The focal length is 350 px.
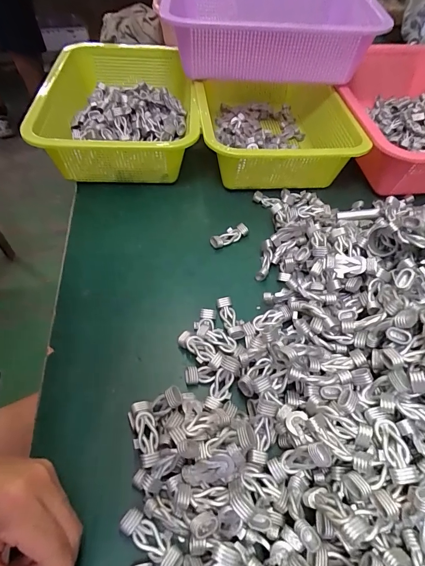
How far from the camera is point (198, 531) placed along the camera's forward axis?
20.7 centimetres

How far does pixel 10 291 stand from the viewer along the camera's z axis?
1147 millimetres

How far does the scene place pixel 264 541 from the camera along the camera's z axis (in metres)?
0.213

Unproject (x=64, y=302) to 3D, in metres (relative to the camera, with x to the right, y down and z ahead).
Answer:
(-0.142, 0.019, 0.334)

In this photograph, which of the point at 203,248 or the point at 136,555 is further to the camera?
the point at 203,248

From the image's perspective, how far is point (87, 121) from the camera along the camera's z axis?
1.439 feet

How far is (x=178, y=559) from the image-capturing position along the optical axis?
8.44 inches

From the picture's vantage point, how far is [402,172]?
400 millimetres

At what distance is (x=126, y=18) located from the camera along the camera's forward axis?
2.121ft

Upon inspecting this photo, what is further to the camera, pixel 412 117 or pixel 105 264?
pixel 412 117

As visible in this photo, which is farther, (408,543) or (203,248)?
(203,248)

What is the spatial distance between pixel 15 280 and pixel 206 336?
3.564 feet

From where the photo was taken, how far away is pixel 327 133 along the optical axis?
546 mm

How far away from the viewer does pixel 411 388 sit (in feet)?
0.742

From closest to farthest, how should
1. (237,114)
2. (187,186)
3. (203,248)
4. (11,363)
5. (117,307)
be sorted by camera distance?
(117,307) < (203,248) < (187,186) < (237,114) < (11,363)

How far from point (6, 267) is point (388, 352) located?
127.7 cm

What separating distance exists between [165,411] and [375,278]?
0.204 metres

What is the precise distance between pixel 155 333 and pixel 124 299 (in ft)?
0.168

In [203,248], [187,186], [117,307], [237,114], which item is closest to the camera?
[117,307]

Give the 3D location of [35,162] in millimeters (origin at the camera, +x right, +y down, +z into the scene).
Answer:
(-798, -543, 1568)

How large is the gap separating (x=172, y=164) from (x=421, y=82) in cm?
48.5

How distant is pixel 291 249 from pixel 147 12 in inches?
22.19

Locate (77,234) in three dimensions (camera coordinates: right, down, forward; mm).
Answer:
(-152, -54, 390)
